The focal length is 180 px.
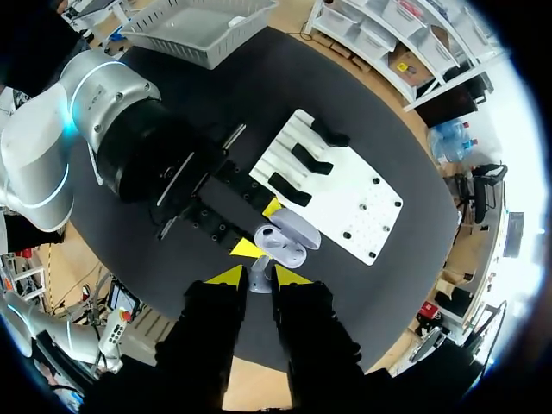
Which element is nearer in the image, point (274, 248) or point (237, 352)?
point (274, 248)

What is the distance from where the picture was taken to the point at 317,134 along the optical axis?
29.4 cm

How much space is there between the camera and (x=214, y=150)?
0.467 ft

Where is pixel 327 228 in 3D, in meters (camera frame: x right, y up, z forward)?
(0.106, -0.046, 0.298)

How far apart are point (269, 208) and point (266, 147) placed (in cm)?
16.8

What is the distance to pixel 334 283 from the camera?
0.31m

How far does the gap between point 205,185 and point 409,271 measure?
503mm

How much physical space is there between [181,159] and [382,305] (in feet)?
1.61

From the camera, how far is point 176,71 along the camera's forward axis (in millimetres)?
275

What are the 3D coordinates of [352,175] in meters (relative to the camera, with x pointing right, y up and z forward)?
(0.157, 0.046, 0.301)

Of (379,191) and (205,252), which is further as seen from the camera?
(379,191)

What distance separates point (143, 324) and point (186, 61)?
28.40 inches

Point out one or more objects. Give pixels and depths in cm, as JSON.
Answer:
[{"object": "open case", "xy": [286, 242], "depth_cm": 14.9}, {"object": "small pale earbud", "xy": [260, 278], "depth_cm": 10.4}, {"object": "white board", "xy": [366, 208], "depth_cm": 30.4}]

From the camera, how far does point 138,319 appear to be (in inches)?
15.05

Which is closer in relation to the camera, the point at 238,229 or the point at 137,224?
the point at 238,229

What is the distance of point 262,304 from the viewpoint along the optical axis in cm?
29.4

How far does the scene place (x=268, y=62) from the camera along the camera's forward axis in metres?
0.29

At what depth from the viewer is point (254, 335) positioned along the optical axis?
293 mm
